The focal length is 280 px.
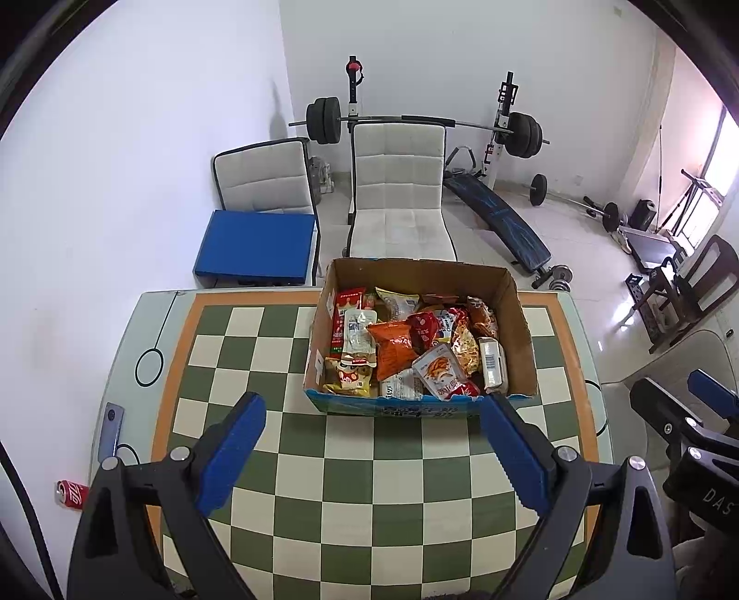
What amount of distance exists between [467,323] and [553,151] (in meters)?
2.523

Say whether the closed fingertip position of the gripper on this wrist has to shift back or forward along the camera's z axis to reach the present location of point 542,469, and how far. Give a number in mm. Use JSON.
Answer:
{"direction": "back", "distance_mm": 62}

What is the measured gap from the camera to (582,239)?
6.432 ft

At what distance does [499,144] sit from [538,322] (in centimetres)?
176.8

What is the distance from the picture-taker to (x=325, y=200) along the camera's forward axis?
206.8cm

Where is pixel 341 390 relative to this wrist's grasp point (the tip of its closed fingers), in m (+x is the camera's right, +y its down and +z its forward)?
(-0.044, 0.077, 0.287)

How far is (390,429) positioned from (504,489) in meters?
0.221

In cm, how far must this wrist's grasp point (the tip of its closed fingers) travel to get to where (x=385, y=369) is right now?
31.0

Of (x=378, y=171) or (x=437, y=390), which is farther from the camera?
(x=378, y=171)

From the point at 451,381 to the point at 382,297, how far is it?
18.8 cm

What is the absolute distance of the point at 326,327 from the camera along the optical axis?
0.472 meters

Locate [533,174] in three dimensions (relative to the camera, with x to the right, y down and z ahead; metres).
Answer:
(1.535, -1.338, 2.102)

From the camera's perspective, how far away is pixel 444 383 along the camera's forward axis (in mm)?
426

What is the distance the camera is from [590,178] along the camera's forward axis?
196.9 centimetres

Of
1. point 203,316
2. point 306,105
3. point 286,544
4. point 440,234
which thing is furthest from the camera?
point 306,105

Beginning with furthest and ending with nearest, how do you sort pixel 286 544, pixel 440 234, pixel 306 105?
pixel 306 105, pixel 440 234, pixel 286 544

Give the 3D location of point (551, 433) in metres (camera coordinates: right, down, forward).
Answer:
(0.331, 0.213, 0.407)

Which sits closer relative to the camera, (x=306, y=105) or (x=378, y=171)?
(x=378, y=171)

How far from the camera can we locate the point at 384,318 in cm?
51.7

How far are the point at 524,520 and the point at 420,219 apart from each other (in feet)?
3.871

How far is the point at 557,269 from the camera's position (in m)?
1.557

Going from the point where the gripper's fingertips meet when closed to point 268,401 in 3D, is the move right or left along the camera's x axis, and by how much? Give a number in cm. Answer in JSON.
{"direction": "left", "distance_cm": 17.7}

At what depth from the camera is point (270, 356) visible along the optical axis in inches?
19.86

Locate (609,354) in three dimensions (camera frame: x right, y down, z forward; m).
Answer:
(1.557, 0.249, 1.341)

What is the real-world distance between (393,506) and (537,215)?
8.444ft

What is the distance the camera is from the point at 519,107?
1.582m
